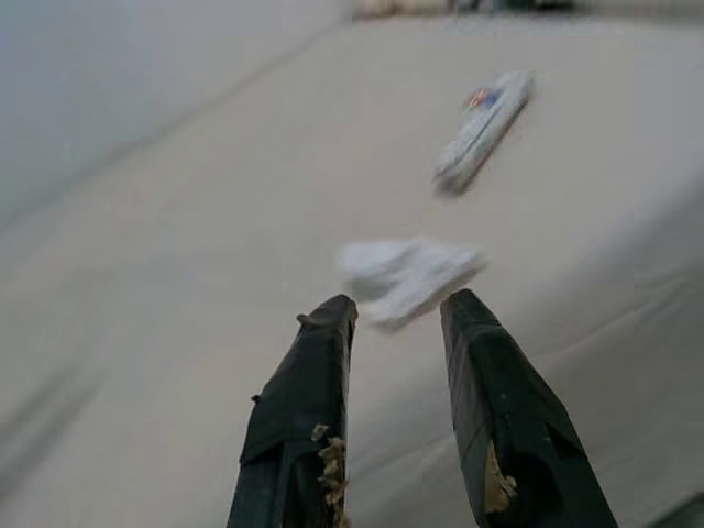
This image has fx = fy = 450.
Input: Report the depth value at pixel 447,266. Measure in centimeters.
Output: 24.8 centimeters
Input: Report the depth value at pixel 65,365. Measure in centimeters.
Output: 35.4 centimeters
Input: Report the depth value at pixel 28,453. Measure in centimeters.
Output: 29.3 centimeters
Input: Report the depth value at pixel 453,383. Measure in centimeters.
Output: 9.0 centimeters
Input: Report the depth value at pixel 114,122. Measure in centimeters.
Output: 86.0 centimeters
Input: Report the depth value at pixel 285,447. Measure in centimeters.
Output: 6.2 centimeters
